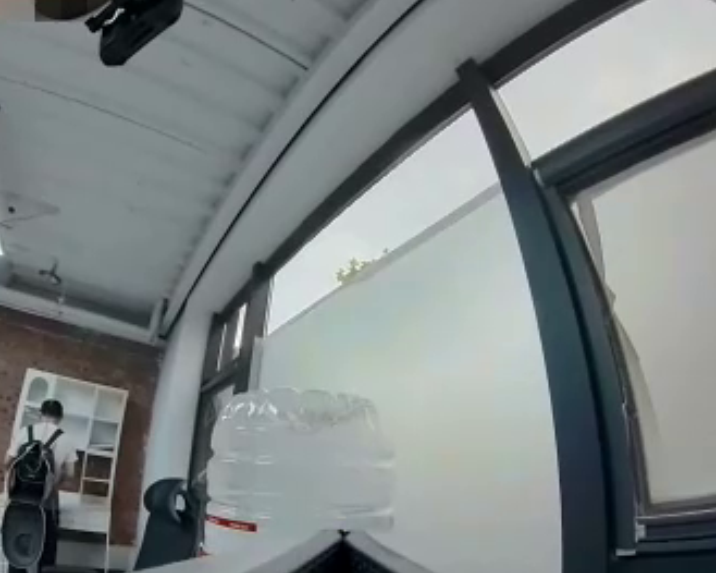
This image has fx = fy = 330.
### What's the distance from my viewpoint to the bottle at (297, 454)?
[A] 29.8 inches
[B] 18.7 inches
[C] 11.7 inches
[C]

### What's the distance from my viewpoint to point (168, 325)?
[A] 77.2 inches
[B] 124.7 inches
[B]

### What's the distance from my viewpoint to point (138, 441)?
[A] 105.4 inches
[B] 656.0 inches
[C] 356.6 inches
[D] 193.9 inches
[A]

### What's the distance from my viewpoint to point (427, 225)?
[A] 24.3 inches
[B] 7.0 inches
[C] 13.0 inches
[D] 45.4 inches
[D]

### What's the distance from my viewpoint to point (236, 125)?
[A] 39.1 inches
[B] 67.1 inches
[B]

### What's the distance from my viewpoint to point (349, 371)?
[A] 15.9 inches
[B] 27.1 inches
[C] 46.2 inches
[C]

